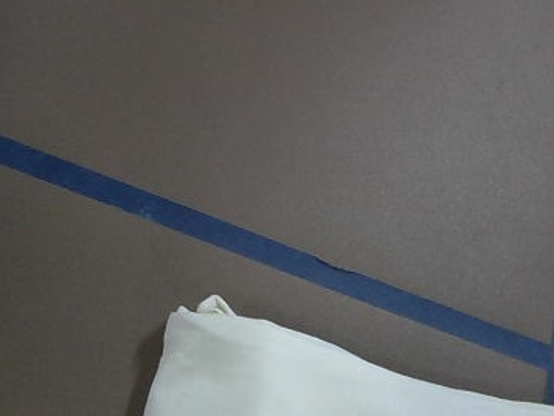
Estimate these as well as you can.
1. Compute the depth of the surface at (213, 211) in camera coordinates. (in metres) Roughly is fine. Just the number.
0.26
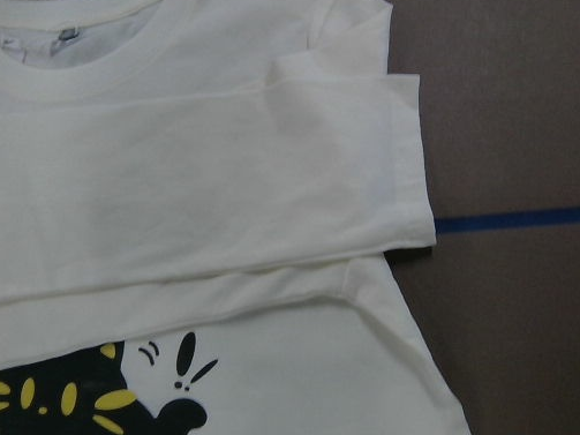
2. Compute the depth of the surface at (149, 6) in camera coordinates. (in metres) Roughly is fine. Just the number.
0.40
